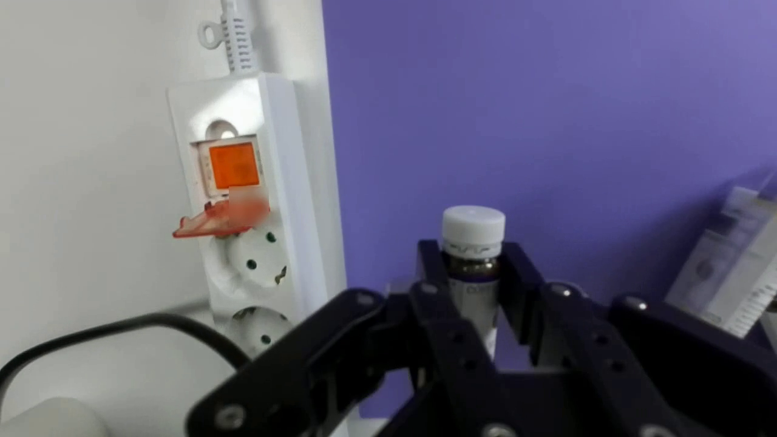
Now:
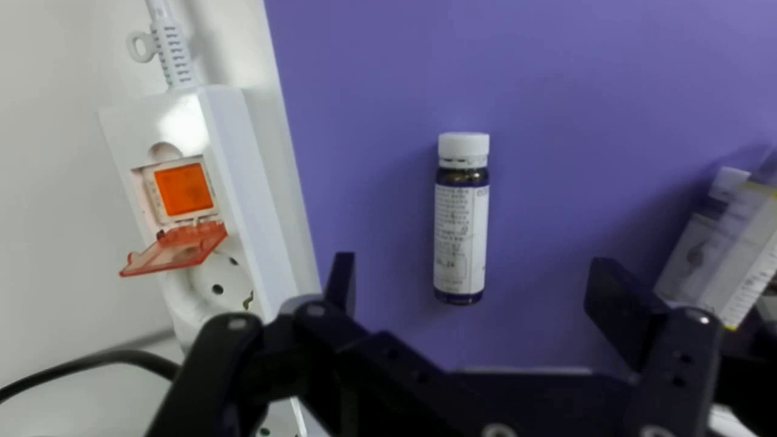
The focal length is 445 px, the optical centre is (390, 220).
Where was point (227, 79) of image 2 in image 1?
[282, 71]
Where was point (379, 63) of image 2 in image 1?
[421, 67]
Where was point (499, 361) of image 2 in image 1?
[509, 359]
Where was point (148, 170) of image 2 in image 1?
[204, 146]
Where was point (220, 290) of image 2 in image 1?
[253, 265]
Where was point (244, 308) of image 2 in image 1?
[276, 283]
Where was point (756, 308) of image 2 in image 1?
[761, 323]
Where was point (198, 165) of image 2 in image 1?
[250, 144]
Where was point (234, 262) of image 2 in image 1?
[271, 239]
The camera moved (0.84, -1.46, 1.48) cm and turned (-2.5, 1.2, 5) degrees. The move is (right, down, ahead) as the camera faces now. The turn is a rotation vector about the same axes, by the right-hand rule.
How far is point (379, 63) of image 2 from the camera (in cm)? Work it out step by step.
Match in image 1: (421, 67)
Lens distortion: small
Without the rotation = (421, 67) rotated by (2.5, -1.2, -5) degrees = (398, 43)
Shift in y = 43 - 63 = -20 px
Pixels from centre = 43 - 220 = -177 px
Depth = (focal length * move down - pixels from centre * move ahead) / shift = (445 * (-1.46) - (-177) * 1.48) / (-20) = (-649.7 - (-261.96)) / (-20) = -387.74 / (-20) = 19.4 cm
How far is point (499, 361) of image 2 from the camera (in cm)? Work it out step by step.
Match in image 1: (509, 359)
Lens distortion: small
Without the rotation = (509, 359) rotated by (2.5, -1.2, -5) degrees = (508, 327)
Shift in y = 327 - 361 = -34 px
Pixels from centre = 327 - 220 = 107 px
Depth = (focal length * move down - pixels from centre * move ahead) / shift = (445 * (-1.46) - 107 * 1.48) / (-34) = (-649.7 - 158.36) / (-34) = -808.06 / (-34) = 23.8 cm
